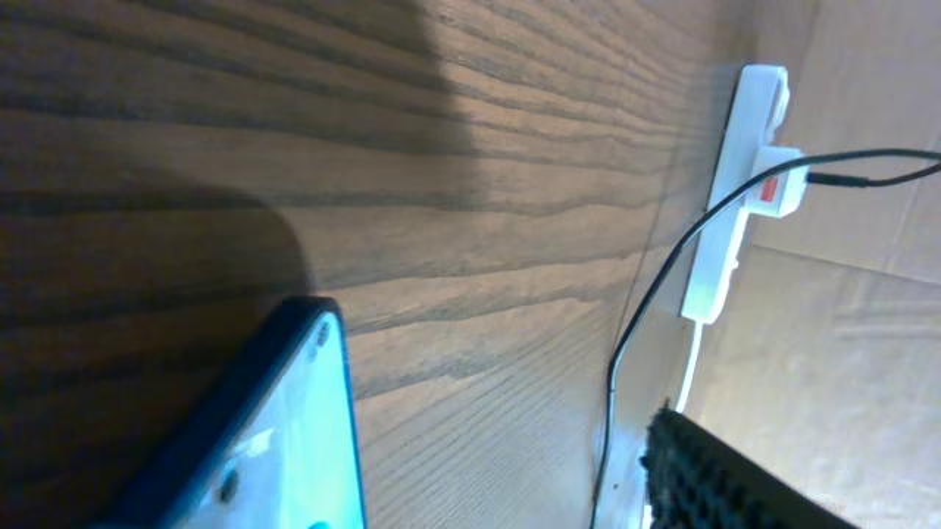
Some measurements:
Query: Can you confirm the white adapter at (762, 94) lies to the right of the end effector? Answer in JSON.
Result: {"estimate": true}
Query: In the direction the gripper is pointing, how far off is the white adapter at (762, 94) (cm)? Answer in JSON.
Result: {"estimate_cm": 29.5}
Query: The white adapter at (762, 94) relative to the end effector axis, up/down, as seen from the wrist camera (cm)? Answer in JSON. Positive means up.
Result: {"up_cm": 3.2}
